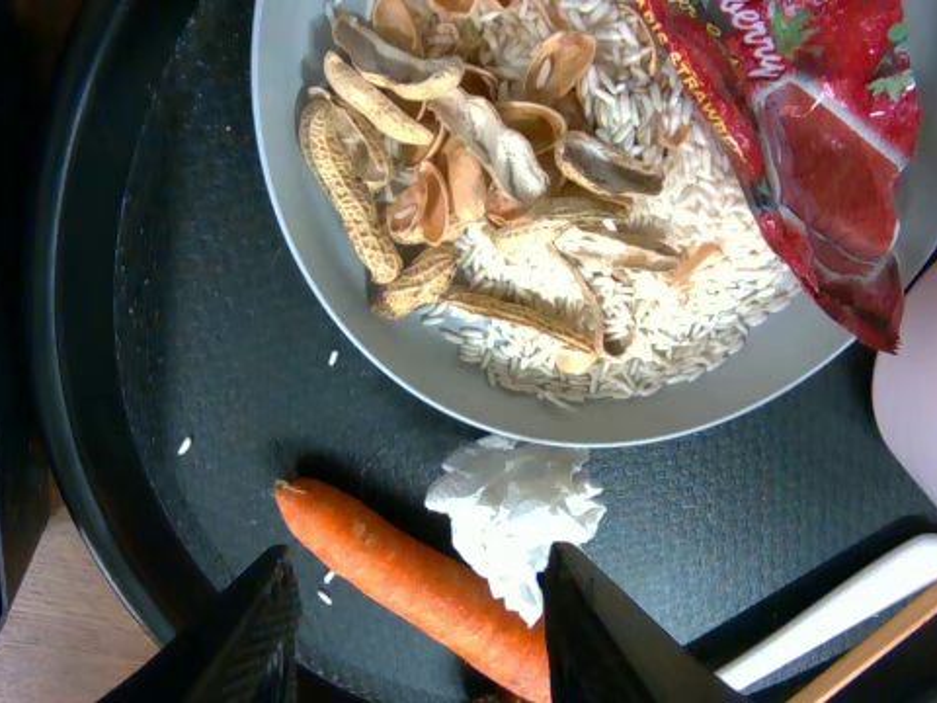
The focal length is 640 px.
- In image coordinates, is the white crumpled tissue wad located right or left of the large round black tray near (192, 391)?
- Right.
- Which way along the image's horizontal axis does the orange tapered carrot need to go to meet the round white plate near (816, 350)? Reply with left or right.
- Right.
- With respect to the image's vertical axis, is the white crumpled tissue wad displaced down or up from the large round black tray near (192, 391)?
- Down.
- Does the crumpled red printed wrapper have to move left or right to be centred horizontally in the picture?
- Left.
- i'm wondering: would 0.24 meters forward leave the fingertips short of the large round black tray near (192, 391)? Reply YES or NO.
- NO.
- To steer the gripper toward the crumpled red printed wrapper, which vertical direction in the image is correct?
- Up.
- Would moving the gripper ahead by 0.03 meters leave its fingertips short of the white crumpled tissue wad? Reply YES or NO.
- YES.
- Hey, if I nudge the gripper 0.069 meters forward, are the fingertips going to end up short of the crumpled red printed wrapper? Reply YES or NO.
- YES.
